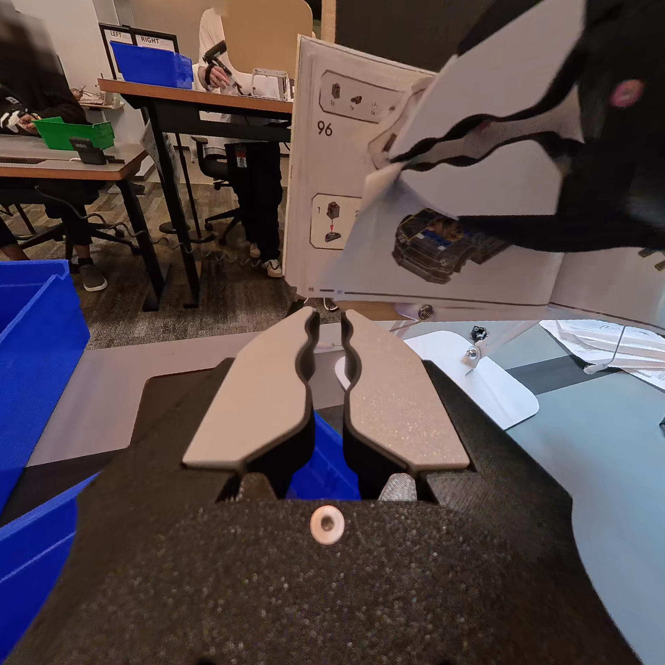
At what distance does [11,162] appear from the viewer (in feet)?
3.358

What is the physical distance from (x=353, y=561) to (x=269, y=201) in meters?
2.124

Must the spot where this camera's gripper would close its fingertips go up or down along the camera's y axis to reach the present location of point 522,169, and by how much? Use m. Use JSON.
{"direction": "up", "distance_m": 0.053}

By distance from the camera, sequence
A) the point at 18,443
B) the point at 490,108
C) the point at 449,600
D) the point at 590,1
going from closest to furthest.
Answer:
the point at 449,600
the point at 590,1
the point at 490,108
the point at 18,443

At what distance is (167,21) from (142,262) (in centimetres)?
403.4

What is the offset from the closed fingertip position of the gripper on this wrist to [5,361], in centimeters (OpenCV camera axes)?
(-25.3, 3.2, 7.3)

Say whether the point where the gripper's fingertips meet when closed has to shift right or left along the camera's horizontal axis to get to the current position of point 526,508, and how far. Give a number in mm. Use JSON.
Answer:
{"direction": "right", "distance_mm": 40}

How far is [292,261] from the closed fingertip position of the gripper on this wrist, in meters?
0.058

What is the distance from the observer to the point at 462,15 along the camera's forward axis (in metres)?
0.149

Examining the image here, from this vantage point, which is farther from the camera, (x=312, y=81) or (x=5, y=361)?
(x=5, y=361)

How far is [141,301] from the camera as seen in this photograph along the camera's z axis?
5.299 ft

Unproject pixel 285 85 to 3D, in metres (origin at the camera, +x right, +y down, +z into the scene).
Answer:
(-0.208, -1.088, 1.230)

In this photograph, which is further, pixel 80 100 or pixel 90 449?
pixel 80 100

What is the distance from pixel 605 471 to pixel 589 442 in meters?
0.033

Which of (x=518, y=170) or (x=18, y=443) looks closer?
(x=518, y=170)

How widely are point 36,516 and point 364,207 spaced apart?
0.750 feet

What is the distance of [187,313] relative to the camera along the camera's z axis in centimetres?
156.3

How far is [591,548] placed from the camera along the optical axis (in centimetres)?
23.4

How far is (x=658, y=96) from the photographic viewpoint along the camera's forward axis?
0.243ft

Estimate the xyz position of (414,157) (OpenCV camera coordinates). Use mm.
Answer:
(44, -94, 149)

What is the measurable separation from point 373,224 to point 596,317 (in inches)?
7.28

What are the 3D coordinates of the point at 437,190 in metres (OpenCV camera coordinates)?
(0.052, -0.070, 0.138)

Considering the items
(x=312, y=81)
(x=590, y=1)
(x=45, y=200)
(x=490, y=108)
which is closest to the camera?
(x=590, y=1)

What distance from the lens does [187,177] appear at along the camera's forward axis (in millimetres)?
2093

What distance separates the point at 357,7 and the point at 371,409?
0.200 meters

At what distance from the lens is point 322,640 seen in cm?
3.7

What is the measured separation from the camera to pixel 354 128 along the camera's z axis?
0.157 m
